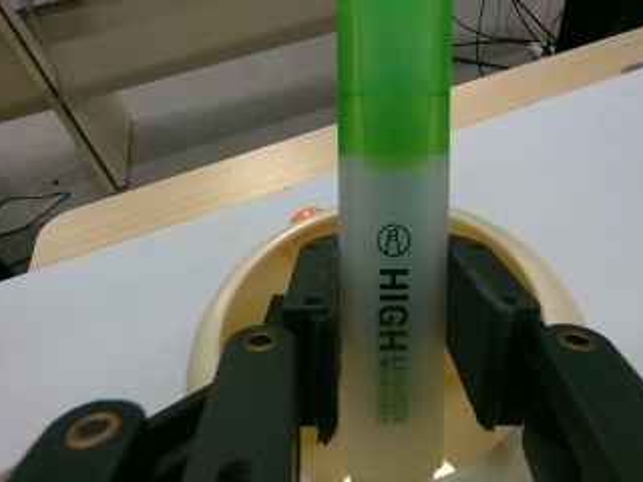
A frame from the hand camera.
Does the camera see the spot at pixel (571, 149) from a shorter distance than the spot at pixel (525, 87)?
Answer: Yes.
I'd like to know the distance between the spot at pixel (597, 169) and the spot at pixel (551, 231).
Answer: 6.8 centimetres.
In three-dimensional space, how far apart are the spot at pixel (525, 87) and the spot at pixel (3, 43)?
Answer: 144.9 centimetres.
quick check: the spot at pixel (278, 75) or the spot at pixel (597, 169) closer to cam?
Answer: The spot at pixel (597, 169).
